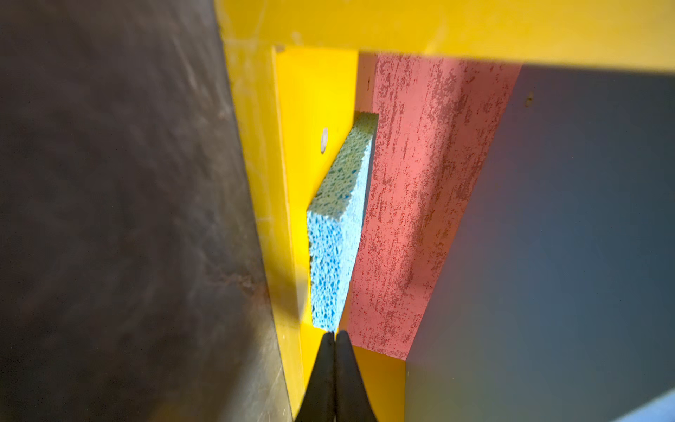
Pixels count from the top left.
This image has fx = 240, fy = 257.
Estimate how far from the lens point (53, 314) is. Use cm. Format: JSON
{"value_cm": 3.1}
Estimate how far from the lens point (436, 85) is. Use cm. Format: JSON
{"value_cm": 36.5}
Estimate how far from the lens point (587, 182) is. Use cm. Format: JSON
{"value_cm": 11.2}
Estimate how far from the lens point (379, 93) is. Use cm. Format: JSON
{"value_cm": 39.1}
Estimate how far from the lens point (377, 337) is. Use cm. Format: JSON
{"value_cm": 73.1}
